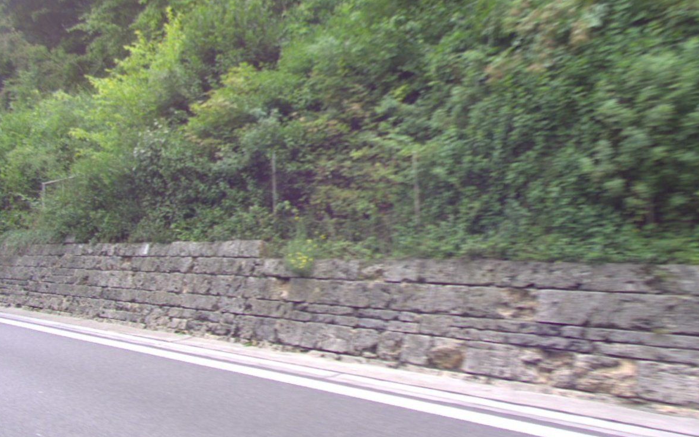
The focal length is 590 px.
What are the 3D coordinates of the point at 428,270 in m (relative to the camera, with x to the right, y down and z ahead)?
(1.01, 0.65, 7.52)

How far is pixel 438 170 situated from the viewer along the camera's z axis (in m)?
8.14

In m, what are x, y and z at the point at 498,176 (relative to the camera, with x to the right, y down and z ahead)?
(1.92, -0.53, 7.59)

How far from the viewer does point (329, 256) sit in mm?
8771

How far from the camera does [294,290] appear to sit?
901 centimetres

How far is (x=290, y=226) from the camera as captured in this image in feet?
33.9

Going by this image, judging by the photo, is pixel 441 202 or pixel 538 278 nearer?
pixel 538 278

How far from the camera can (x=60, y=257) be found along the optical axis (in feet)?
49.0

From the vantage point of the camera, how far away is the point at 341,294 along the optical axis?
27.5 ft

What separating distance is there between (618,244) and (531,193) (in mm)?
1271

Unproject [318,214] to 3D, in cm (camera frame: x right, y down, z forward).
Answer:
(-53, -7, 1005)

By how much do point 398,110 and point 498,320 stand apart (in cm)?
452

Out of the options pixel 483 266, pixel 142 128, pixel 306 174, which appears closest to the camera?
pixel 483 266

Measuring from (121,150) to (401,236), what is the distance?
850 centimetres

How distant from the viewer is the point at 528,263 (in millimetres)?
6727

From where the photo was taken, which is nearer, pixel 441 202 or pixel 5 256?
pixel 441 202

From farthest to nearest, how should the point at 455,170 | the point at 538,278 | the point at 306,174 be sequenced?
the point at 306,174, the point at 455,170, the point at 538,278

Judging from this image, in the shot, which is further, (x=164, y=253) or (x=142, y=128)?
(x=142, y=128)

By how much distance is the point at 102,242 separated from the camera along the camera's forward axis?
539 inches

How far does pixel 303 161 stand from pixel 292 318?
285 cm

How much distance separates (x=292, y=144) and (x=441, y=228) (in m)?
4.18

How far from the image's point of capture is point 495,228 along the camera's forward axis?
23.9ft

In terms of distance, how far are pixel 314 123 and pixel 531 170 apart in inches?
175
